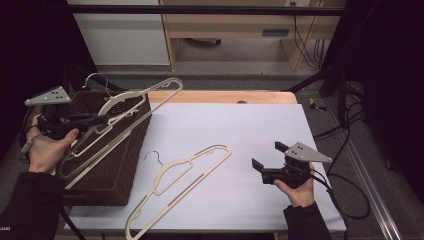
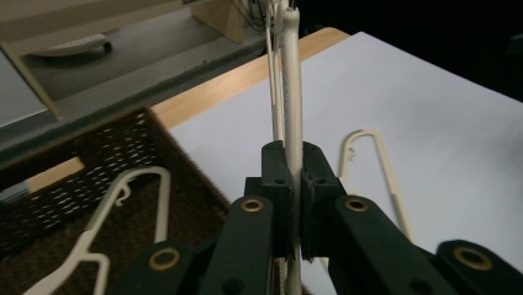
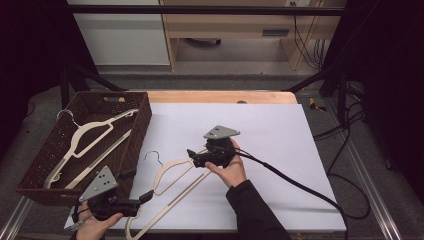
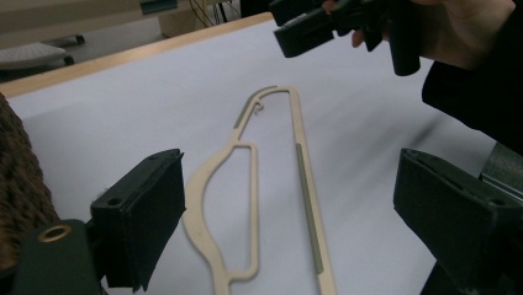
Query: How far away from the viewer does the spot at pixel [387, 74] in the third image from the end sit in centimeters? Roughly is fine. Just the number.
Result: 59
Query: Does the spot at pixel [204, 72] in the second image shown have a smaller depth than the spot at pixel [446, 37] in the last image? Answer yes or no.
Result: No.
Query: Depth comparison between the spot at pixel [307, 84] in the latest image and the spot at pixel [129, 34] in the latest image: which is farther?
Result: spot at pixel [129, 34] in the latest image
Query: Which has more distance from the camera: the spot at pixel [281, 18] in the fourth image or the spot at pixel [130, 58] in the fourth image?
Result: spot at pixel [130, 58] in the fourth image
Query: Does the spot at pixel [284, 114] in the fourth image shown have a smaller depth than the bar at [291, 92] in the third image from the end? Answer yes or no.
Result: No.
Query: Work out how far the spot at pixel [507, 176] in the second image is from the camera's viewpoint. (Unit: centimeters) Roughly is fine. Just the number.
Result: 42
